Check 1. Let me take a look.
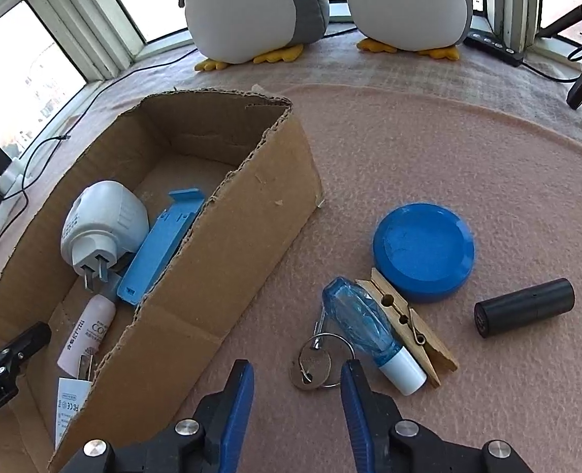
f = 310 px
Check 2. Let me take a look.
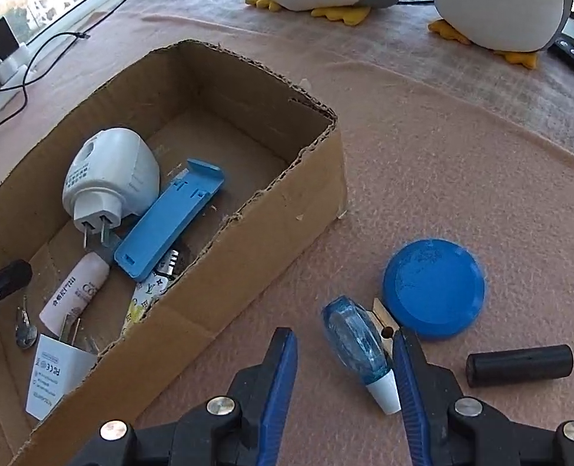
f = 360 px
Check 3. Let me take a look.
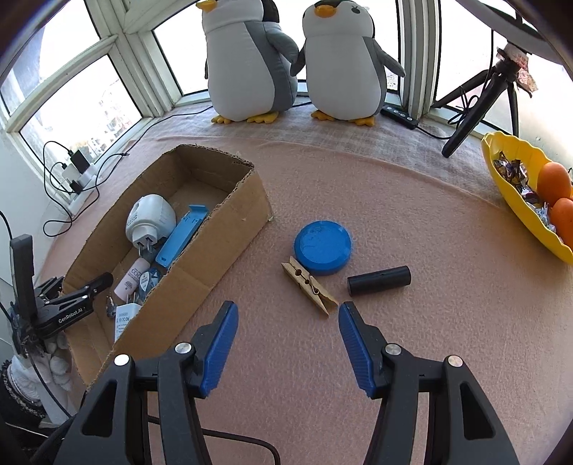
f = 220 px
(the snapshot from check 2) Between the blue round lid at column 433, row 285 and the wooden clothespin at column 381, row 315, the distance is 2.8 centimeters.
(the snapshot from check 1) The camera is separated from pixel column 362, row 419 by 7.6 centimeters.
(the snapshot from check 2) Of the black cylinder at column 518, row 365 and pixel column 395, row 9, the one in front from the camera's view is the black cylinder at column 518, row 365.
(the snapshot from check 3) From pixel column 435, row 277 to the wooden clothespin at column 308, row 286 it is 11.4 centimeters.
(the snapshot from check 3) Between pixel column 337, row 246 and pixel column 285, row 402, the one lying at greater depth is pixel column 337, row 246.
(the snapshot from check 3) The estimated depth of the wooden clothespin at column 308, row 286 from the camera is 17.2 centimeters.
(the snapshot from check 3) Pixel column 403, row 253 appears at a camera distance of 18.0 centimeters.
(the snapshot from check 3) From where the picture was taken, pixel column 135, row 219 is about 18.8 centimeters away.
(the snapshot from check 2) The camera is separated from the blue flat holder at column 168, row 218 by 19.9 centimeters.
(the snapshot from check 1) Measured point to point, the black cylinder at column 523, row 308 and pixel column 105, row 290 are 22.8 centimeters apart.
